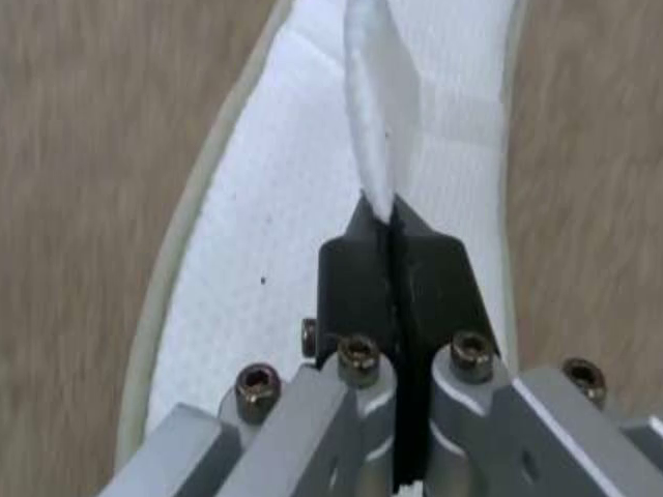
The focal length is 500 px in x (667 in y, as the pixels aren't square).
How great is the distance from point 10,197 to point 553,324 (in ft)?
1.053

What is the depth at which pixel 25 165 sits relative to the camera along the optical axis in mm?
306

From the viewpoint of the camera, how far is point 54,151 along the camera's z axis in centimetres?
31.1

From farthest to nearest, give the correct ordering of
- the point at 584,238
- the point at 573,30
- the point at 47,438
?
1. the point at 573,30
2. the point at 584,238
3. the point at 47,438

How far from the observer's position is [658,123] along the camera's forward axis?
344mm

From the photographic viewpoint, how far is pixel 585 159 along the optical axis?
0.330 m

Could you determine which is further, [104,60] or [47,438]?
[104,60]

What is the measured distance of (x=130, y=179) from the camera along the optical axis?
30.8 cm

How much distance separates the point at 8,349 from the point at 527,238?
0.295 m

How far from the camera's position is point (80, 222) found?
0.295 metres

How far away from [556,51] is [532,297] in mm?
157

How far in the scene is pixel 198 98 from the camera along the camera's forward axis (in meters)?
0.333

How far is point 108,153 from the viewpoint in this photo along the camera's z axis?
31.4 cm

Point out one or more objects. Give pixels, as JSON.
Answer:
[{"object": "slipper", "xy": [304, 196]}]

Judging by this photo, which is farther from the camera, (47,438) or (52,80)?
(52,80)

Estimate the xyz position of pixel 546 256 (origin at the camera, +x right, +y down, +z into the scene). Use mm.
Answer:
(130, 3, 303)

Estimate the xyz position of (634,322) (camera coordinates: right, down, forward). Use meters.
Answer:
(0.176, 0.032, 0.289)

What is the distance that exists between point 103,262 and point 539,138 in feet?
0.921
